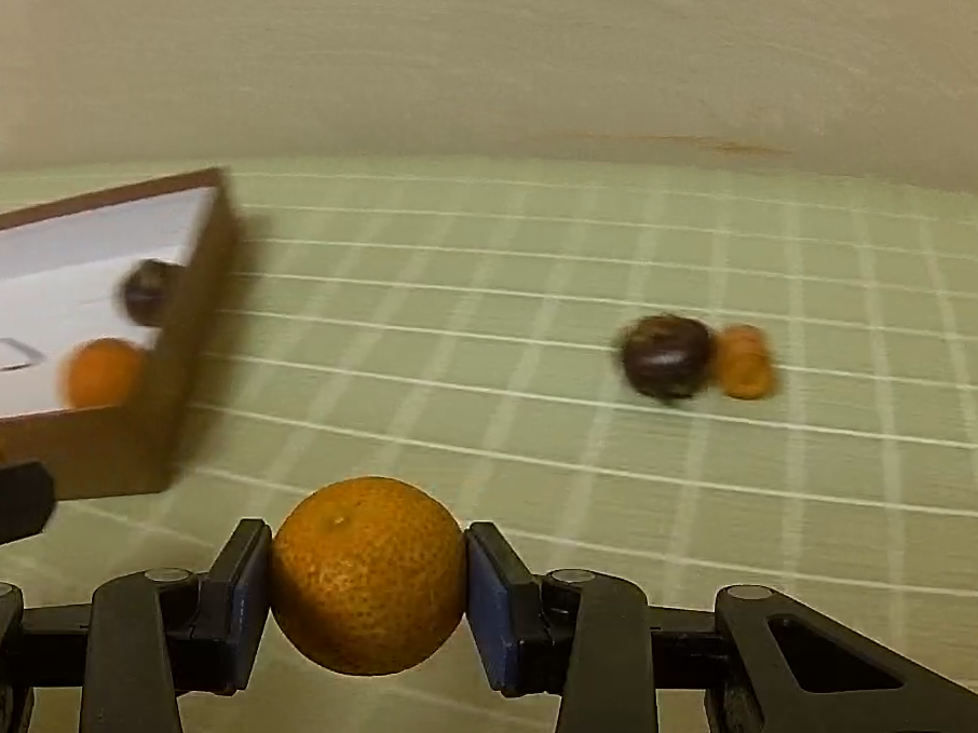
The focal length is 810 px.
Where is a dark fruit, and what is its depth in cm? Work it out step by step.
Position in the image: (666, 353)
Endpoints: (659, 400), (671, 314)
Apparent size = √((671 - 659)² + (400 - 314)²) = 87 px
Real size ≈ 3.3 cm
Distance from the camera = focal length · real size / apparent size = 810 · 3.3 / 87 = 30.7 cm
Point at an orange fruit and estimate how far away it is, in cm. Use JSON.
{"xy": [366, 557], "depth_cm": 11.8}
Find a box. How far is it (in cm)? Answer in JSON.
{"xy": [5, 295], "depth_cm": 46.5}
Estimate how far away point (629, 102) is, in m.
0.455
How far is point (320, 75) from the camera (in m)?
0.524
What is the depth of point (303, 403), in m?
0.337
